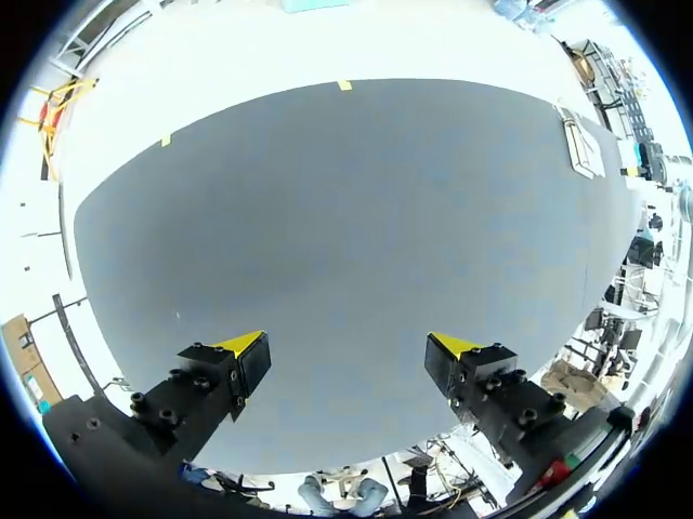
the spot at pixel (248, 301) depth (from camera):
11.1 inches
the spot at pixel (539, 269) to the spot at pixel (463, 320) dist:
8.7 inches
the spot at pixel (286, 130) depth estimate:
10.2 inches
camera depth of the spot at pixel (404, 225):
11.7 inches
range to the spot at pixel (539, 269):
13.7 inches
